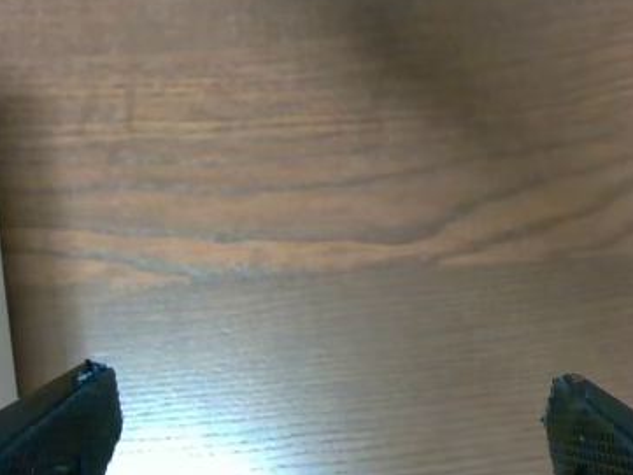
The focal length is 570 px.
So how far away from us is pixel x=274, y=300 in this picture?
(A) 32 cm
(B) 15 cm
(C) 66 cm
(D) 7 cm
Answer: (A) 32 cm
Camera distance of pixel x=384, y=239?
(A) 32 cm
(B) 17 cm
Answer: (A) 32 cm
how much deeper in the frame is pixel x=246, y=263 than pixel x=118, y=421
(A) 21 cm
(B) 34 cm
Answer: (A) 21 cm
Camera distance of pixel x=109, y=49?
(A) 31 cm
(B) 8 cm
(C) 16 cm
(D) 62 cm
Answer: (A) 31 cm
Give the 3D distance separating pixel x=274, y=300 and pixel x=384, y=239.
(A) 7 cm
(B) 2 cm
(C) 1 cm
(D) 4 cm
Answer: (A) 7 cm
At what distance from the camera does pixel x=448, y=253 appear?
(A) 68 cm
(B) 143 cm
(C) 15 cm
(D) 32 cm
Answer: (D) 32 cm
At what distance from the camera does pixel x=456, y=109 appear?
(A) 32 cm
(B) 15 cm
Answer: (A) 32 cm
